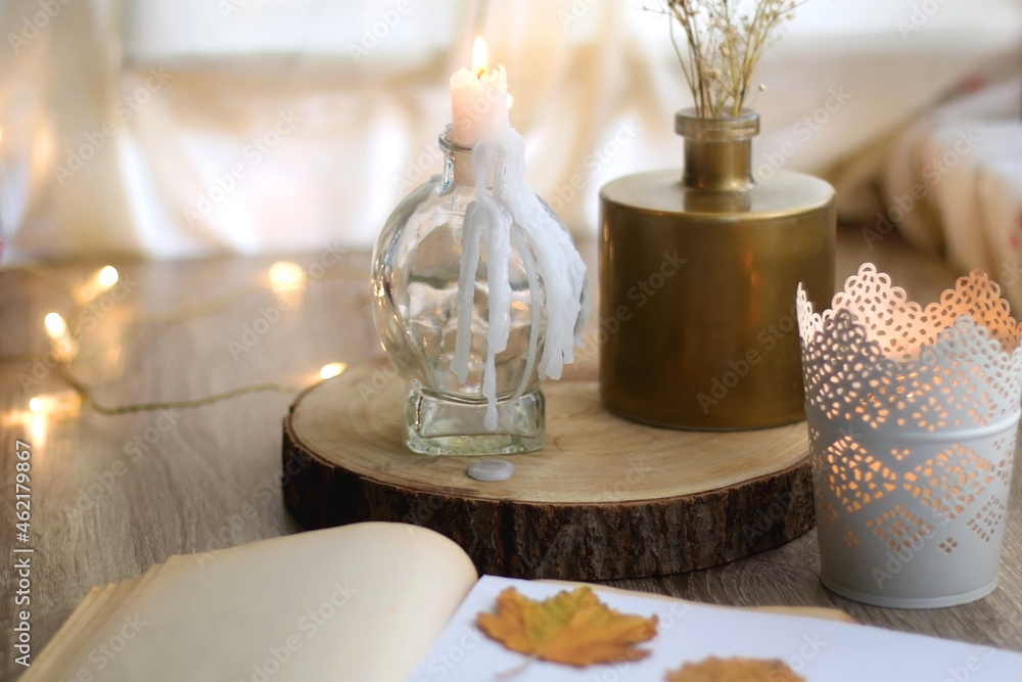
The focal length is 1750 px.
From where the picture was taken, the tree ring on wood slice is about 66.3 cm away.
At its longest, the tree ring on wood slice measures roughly 20.3 cm.
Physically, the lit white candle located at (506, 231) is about 13.4 cm in length.
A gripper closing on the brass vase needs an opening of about 9.3 cm.
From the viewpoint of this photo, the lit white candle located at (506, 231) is 65.8 cm away.
